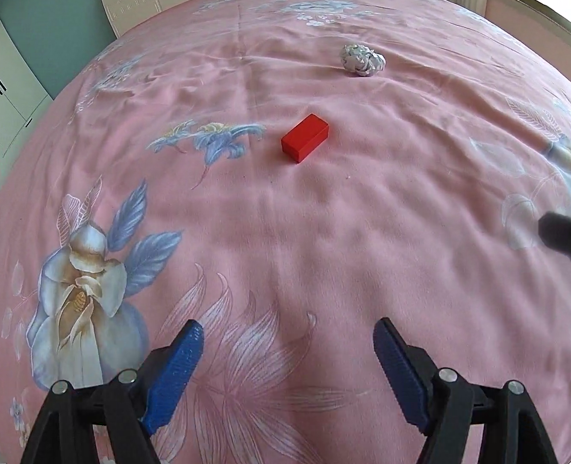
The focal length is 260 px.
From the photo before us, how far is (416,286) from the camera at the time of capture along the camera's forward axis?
150 mm

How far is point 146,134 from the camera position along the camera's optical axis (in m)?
0.282

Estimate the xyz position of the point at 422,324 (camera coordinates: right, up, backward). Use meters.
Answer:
(0.083, -0.055, -0.136)

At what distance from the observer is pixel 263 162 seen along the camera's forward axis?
220 mm

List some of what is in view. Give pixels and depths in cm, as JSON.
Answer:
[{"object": "small red box", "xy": [304, 137], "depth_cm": 20.9}, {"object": "crumpled silvery-white paper ball", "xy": [362, 60], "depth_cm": 25.2}, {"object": "pink floral bedspread", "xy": [330, 236], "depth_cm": 17.8}]

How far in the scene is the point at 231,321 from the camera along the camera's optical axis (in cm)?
15.6

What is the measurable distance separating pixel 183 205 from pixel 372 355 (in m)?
0.184

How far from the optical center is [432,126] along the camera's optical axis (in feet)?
0.714

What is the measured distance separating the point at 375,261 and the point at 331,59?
0.998 feet

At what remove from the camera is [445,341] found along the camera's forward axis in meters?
0.128

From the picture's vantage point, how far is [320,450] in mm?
107

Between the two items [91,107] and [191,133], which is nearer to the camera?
[191,133]

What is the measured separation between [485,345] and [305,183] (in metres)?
0.178

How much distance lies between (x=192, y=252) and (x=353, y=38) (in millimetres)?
414

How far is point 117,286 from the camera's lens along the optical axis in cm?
18.3

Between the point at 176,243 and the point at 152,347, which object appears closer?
the point at 152,347

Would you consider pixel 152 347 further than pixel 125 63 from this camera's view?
No

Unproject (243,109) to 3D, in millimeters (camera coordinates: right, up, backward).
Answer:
(-47, 137, -266)
